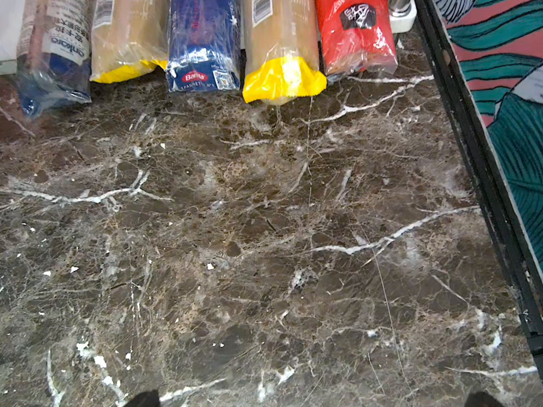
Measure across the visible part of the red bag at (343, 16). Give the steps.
True size ~ 7.1 cm
Edge pixels: (318, 20), (388, 11)
Apparent size = sqrt((388 - 318)**2 + (20 - 11)**2) = 71 px
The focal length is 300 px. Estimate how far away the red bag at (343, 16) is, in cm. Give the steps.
Depth = focal length * true size / apparent size = 300 * 7.1 / 71 = 30.0 cm
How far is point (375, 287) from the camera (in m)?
0.329
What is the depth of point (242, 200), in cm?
35.4
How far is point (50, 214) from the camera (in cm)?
34.6
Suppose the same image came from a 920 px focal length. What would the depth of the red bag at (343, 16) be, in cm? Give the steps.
Depth = focal length * true size / apparent size = 920 * 7.1 / 71 = 92.0 cm
